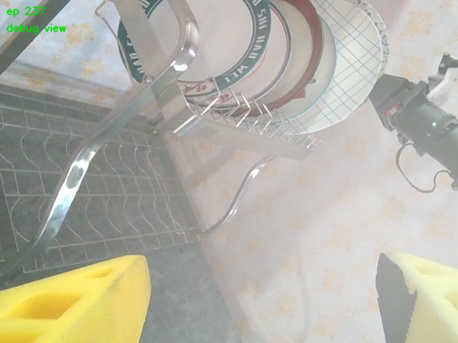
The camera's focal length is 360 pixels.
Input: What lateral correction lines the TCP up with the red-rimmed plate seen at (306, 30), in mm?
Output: 57 millimeters right
